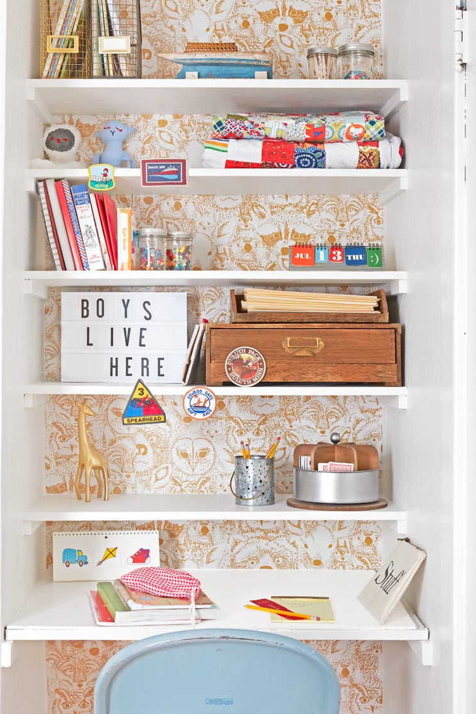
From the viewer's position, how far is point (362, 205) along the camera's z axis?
2.21 meters

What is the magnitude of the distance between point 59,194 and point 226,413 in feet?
2.48

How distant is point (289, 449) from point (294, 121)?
2.97ft

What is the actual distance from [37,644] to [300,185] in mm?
1439

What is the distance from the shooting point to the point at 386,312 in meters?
2.00

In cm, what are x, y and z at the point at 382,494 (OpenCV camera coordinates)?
(41, 39, 222)

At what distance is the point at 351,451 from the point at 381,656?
2.19 ft

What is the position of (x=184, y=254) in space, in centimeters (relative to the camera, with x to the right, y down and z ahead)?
(-14, -27, 204)

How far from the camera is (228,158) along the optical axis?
198cm

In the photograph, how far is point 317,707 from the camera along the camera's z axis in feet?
4.34

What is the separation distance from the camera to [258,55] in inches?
78.3

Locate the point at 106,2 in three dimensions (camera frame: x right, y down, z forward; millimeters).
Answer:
(-337, -905, 1954)

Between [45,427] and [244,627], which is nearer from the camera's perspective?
[244,627]

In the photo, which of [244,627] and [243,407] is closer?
[244,627]

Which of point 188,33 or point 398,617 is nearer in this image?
point 398,617

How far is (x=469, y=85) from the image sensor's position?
58.8 inches

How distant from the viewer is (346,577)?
2.16 m

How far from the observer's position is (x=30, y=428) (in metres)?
2.03

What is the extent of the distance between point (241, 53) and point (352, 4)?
0.46 m

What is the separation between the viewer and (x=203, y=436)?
221cm

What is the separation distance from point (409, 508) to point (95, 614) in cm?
80
